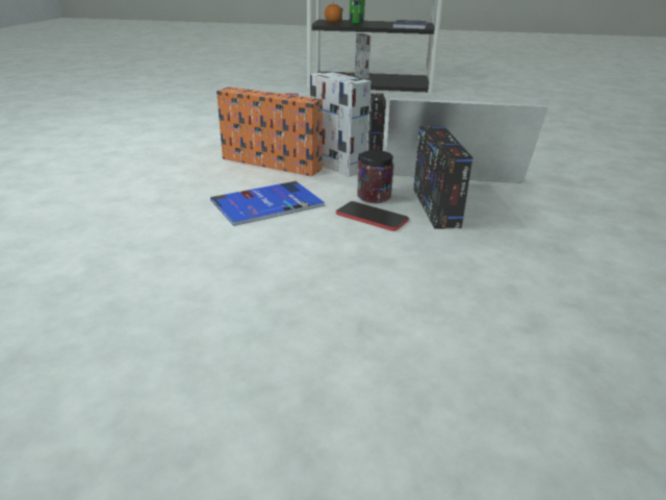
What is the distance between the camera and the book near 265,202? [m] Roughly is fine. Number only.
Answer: 1.2
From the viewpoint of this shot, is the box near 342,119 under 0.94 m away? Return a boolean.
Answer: false
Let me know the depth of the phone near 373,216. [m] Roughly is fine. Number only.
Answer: 1.1
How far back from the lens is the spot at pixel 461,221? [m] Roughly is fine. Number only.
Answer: 1.1
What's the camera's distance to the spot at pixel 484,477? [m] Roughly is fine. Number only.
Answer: 0.6
